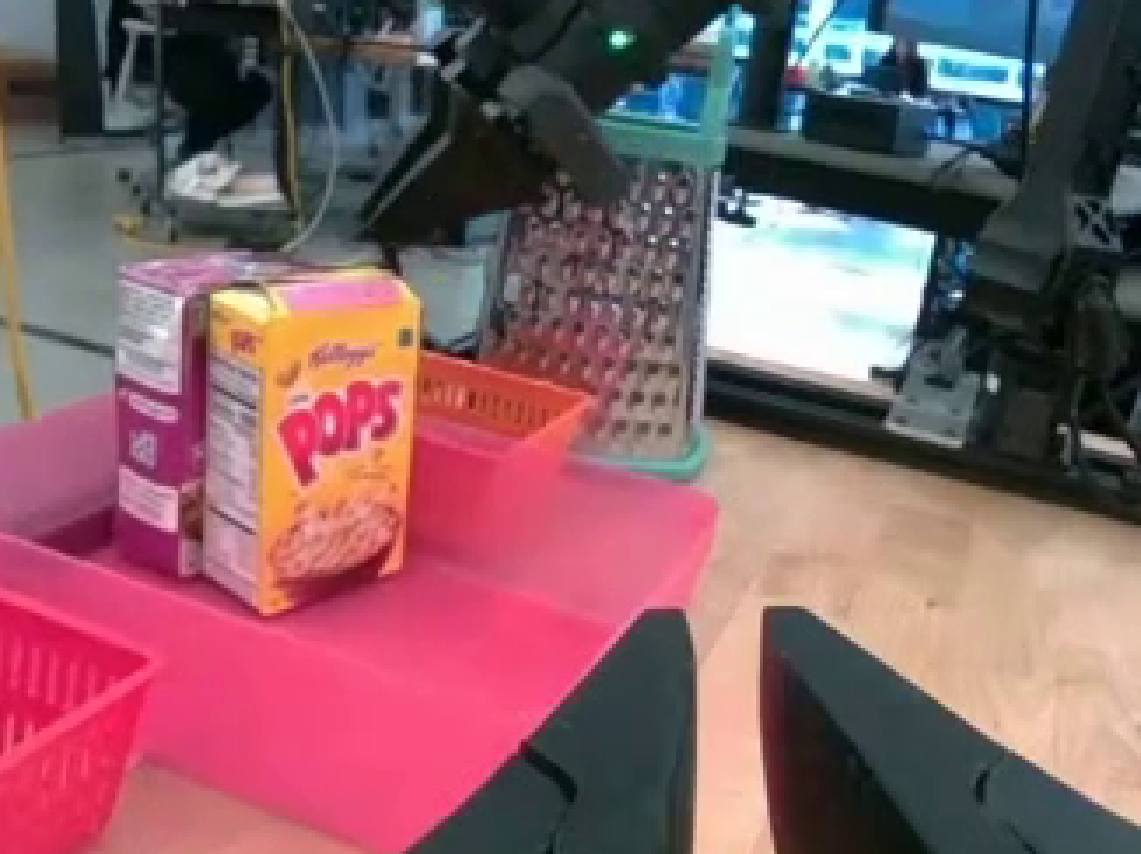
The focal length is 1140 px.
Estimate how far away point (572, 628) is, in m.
0.47
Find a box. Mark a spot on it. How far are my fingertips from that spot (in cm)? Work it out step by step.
Where the fingertips would meet: at (717, 647), depth ≈ 11.0 cm
Box: at (316, 344), depth ≈ 42.0 cm
Forward = object depth - fingertip depth = 42.0 - 11.0 = 31.0 cm
Right of the fingertips ≈ -12.0 cm
Down from the fingertips ≈ -5.8 cm
Distance = √(forward² + right² + down²) = √(31.0² + (-12.0)² + (-5.8)²) = 33.7 cm
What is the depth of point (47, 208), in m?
4.63
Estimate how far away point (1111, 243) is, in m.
0.67
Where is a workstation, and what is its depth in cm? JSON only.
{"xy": [939, 477], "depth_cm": 70.6}
